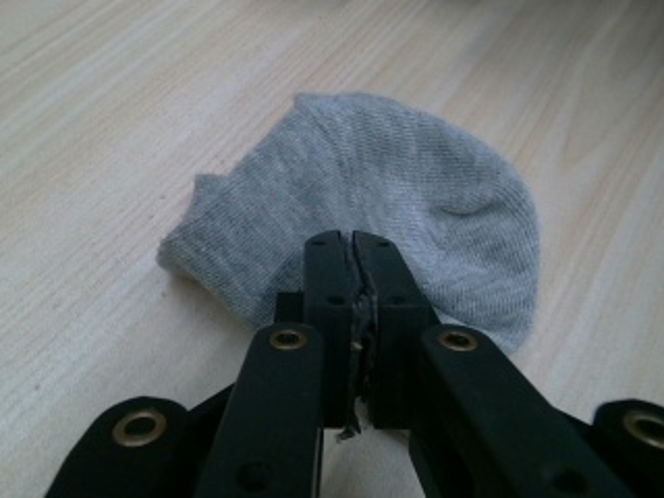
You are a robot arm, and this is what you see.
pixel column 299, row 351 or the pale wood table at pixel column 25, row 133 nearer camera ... Pixel column 299, row 351.
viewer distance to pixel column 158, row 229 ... 12 centimetres.
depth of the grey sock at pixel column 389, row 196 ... 11 centimetres.
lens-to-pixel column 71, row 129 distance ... 13 centimetres.
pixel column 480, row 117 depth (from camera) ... 15 centimetres.
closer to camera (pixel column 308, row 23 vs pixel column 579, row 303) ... Pixel column 579, row 303.
